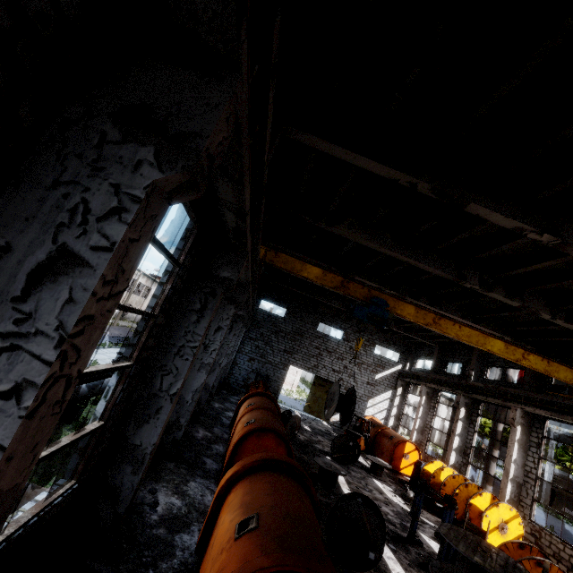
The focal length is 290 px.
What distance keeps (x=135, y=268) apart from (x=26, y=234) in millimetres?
660

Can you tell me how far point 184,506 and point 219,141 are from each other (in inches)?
351

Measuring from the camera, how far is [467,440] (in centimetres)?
1956

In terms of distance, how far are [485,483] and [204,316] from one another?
879 inches

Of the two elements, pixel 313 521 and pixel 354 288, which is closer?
pixel 313 521

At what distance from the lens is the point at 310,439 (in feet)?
63.5

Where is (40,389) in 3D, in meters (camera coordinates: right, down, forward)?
(-1.45, 0.60, 1.69)

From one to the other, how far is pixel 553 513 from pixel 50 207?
147 ft

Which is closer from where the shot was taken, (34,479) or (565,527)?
(34,479)

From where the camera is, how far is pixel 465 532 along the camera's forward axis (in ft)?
19.7

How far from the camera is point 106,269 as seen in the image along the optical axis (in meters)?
1.86

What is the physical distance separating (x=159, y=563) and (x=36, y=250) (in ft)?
22.9

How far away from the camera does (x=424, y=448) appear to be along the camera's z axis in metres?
23.2

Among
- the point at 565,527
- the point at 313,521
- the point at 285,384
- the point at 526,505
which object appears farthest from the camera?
the point at 285,384

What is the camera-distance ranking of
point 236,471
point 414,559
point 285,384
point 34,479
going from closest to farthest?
point 236,471, point 34,479, point 414,559, point 285,384

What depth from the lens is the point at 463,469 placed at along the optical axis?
1905 cm

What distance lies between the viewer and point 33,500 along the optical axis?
13.8ft

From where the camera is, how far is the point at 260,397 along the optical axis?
15.1 m

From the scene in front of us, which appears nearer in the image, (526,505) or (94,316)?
(94,316)

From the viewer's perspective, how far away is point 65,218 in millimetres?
1878

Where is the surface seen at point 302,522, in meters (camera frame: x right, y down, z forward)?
(0.26, 3.95, 4.79)

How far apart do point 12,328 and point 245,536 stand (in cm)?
458

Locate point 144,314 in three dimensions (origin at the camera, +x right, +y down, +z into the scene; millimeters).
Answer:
(-2432, 483, 4910)
